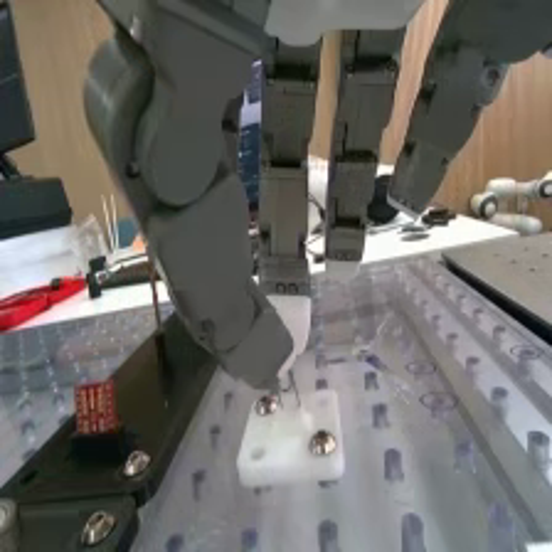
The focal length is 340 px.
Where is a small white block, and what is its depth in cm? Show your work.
Position in the image: (274, 449)
Edge pixels: (242, 443), (340, 433)
Size in pixels = sqrt((340 - 242)^2 + (443 - 433)^2) = 99 px
Physical size ≈ 3.9 cm
Distance from the camera = focal length * physical size / size in pixels = 340 * 3.9 / 99 = 13.4 cm
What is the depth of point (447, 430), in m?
0.131
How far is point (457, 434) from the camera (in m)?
0.128
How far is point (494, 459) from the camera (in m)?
0.115
